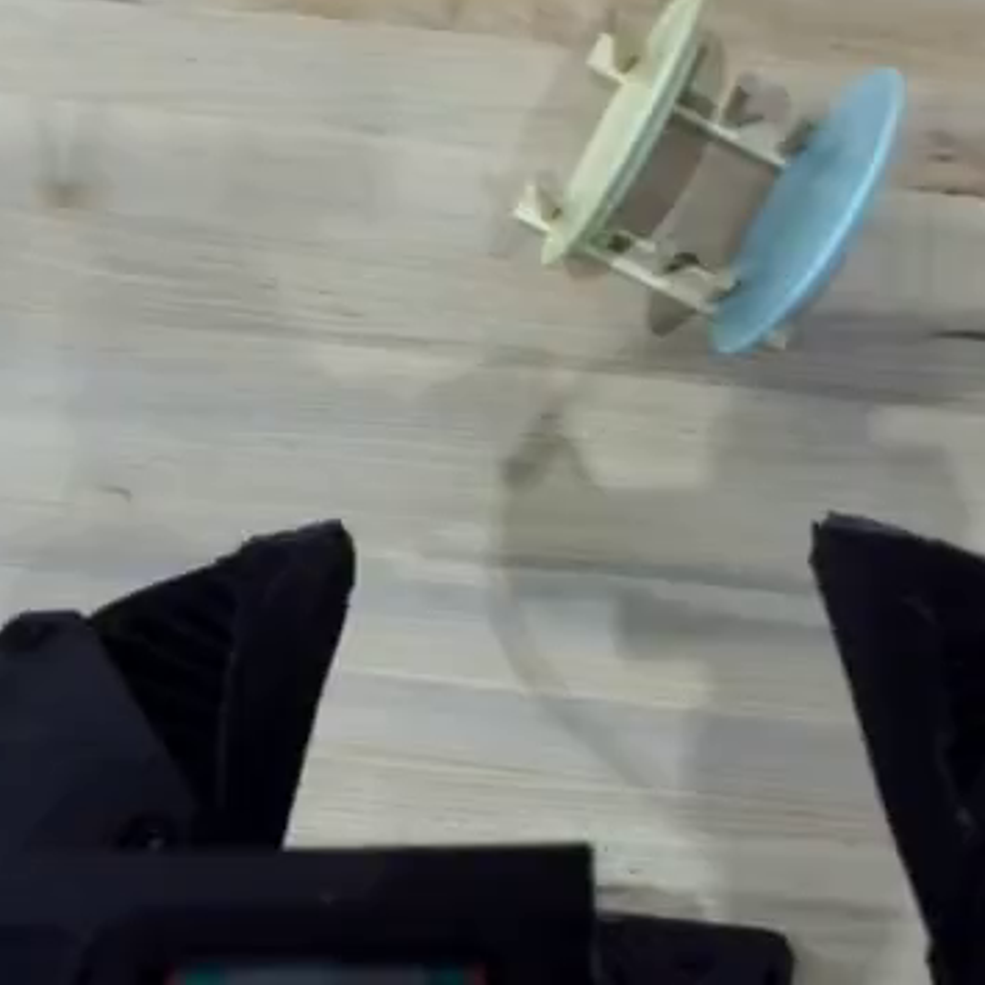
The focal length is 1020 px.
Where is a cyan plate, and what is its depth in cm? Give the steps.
Location: (814, 212)
Edge pixels: (742, 351), (882, 70)
Size in pixels = sqrt((882 - 742)^2 + (351 - 70)^2) = 314 px
Real size: about 10.7 cm
Distance = focal length * real size / size in pixels = 1020 * 10.7 / 314 = 34.8 cm
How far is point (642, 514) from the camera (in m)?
0.447
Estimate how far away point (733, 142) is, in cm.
41.9
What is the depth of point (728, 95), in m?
0.431
